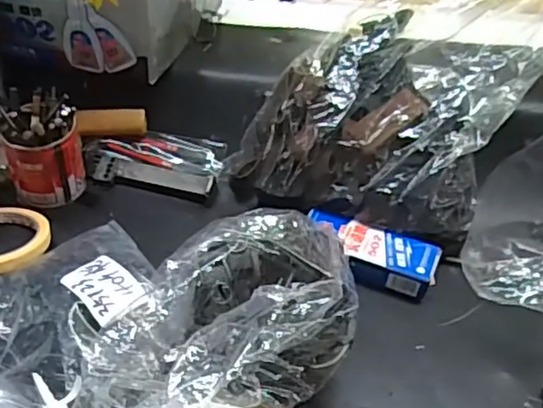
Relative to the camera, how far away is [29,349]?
380mm

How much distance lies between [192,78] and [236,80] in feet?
0.141

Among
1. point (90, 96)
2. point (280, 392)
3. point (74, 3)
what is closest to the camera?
point (280, 392)

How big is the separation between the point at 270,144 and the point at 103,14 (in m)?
0.175

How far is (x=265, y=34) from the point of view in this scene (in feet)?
2.114

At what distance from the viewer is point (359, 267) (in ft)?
1.581

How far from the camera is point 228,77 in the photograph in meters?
0.575

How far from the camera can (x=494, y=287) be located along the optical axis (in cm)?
46.9

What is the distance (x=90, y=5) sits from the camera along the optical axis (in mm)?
491

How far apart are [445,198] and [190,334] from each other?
0.772ft

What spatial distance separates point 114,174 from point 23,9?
161 mm

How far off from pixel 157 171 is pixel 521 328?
0.319 metres

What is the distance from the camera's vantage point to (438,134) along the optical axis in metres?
0.499

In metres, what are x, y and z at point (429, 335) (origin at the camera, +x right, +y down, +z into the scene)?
(0.112, 0.096, 0.458)

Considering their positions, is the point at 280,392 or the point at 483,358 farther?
the point at 483,358

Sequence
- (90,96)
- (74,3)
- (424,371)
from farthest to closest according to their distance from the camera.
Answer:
(90,96), (74,3), (424,371)

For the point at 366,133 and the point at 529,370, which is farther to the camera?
the point at 366,133

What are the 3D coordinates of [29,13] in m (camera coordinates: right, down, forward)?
(-0.207, -0.164, 0.504)

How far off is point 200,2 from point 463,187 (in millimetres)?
329

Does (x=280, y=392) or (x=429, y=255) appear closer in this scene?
(x=280, y=392)

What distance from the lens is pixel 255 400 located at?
0.362 metres

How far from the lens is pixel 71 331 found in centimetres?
37.3

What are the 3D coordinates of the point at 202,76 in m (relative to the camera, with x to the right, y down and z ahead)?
(-0.066, -0.120, 0.577)
